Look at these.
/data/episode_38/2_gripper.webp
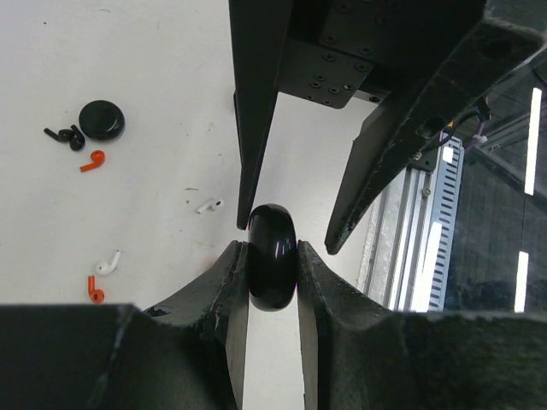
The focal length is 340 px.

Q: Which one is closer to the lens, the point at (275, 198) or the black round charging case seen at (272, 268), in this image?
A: black round charging case seen at (272, 268)
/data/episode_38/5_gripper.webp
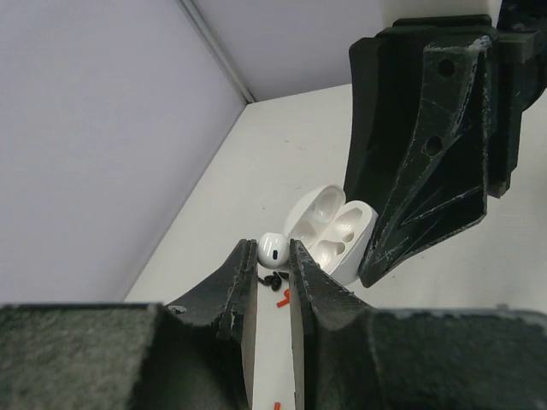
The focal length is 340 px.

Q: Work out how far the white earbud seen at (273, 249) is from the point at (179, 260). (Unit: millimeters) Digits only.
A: 532
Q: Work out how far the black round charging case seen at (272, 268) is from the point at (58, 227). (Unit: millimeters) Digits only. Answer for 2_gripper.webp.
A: 333
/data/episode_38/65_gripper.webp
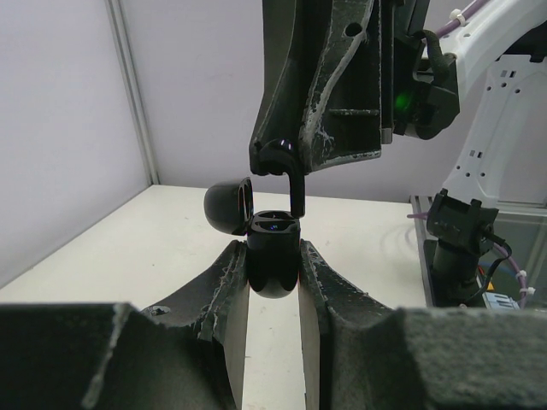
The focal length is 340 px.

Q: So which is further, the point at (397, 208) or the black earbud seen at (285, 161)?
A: point at (397, 208)
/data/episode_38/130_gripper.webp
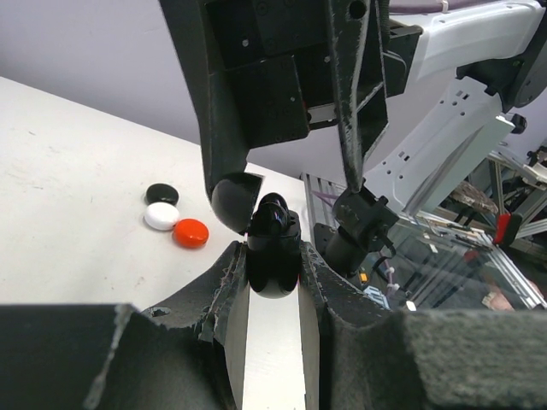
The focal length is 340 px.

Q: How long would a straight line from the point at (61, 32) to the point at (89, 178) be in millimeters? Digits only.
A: 365
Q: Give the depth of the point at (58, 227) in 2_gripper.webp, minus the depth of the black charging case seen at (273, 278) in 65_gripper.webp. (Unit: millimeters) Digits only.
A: 243
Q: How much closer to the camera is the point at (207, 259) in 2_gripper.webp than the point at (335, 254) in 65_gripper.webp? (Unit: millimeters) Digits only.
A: 224
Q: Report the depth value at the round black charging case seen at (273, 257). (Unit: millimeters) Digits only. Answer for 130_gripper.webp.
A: 120
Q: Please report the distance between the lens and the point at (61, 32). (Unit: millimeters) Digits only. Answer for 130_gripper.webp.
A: 657
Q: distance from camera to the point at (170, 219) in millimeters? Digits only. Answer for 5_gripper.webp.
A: 746
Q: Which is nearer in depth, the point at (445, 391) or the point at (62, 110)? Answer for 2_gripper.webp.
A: point at (445, 391)
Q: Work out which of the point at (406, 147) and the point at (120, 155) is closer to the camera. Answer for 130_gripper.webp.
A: point at (406, 147)
